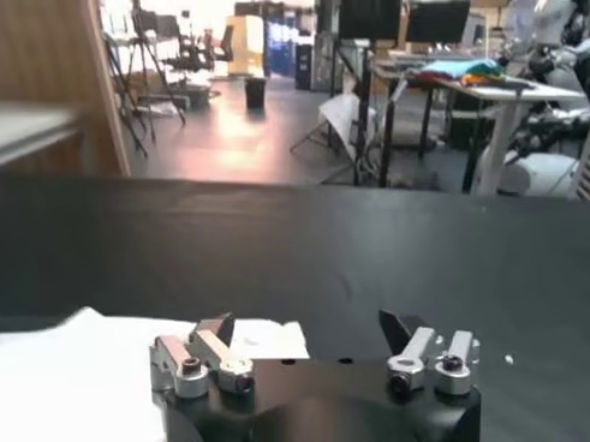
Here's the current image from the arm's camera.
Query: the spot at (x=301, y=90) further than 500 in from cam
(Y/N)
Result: N
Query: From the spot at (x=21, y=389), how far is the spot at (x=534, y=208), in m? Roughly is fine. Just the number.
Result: 0.58
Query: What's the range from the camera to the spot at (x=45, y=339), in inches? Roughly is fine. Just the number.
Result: 12
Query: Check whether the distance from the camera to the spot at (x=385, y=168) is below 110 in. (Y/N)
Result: Y
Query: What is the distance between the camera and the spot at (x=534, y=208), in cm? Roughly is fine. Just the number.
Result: 52
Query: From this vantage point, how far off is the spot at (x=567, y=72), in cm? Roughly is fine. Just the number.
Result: 218
